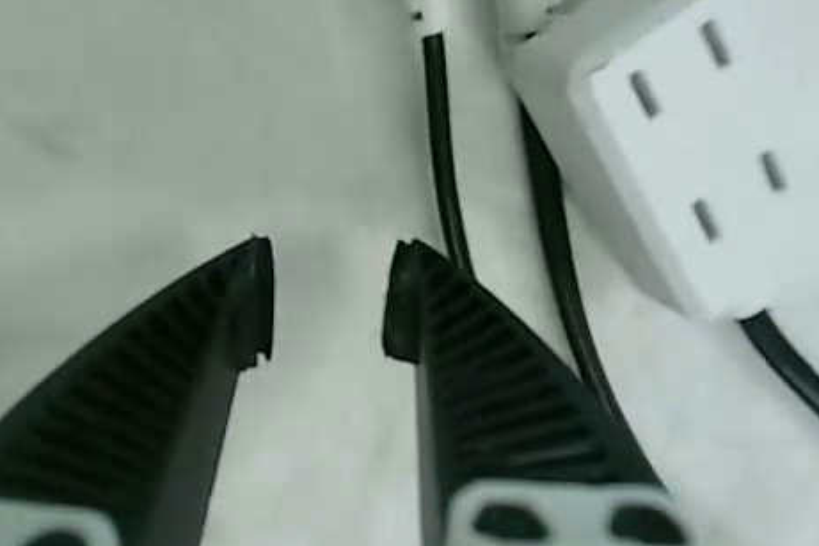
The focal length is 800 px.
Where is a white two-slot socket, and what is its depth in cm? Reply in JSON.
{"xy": [640, 88], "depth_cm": 10.8}
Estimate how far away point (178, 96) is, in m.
0.133
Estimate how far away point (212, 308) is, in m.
0.113
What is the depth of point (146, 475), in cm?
8.5
